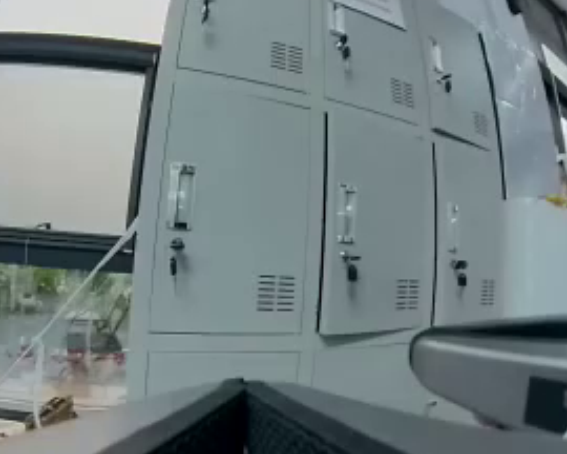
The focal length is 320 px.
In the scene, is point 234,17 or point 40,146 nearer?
point 234,17

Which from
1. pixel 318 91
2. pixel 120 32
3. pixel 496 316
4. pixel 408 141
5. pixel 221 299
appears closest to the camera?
pixel 221 299

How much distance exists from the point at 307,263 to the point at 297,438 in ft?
1.63

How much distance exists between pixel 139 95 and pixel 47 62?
0.46 meters

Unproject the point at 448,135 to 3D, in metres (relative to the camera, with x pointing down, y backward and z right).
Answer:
(-0.229, -0.758, 0.424)

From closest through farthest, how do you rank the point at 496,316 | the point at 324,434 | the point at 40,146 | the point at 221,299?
the point at 324,434 → the point at 221,299 → the point at 496,316 → the point at 40,146

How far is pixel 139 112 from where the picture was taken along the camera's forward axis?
121.6 cm

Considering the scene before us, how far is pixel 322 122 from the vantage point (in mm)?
608

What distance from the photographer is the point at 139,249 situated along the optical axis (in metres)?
0.46

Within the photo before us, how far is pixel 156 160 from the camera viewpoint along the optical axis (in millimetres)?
481

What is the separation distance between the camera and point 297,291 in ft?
1.84

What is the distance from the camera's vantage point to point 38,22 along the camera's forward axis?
1.05 metres

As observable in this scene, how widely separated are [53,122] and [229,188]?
1.09 meters

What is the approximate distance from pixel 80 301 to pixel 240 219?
3.031ft

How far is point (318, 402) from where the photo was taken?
93mm

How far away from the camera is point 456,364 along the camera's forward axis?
116mm

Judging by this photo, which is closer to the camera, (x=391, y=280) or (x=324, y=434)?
(x=324, y=434)

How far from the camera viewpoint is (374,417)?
0.08 meters

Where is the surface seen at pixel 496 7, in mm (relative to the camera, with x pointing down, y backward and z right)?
(-1244, -1457, 1269)

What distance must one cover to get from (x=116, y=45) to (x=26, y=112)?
1.614ft

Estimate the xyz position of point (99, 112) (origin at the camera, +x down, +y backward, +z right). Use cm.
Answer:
(-48.9, -115.2, -76.8)

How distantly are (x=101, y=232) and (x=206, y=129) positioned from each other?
0.86m

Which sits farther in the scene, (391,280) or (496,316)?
(496,316)
